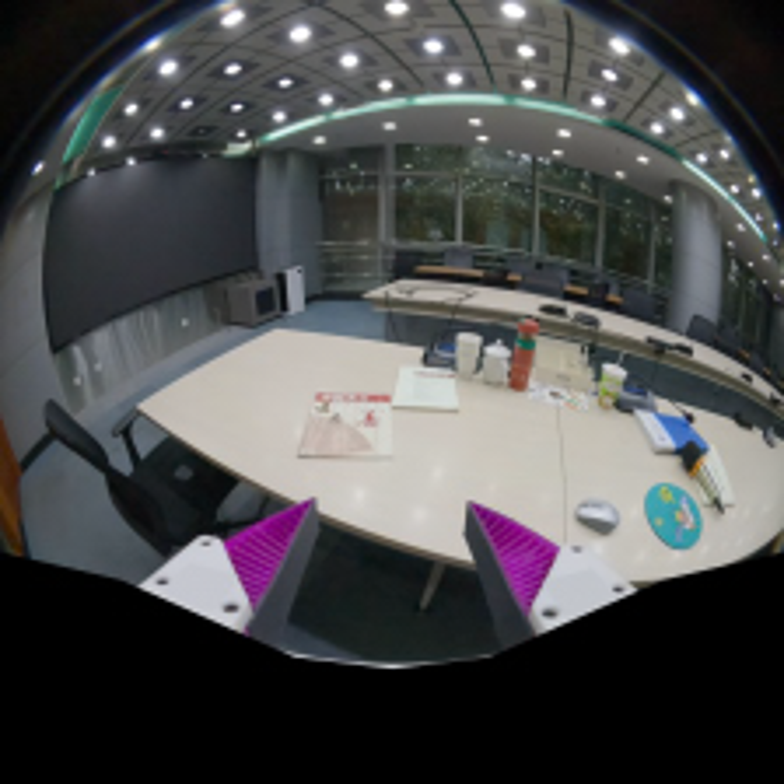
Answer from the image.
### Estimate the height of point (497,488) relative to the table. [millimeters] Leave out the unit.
0

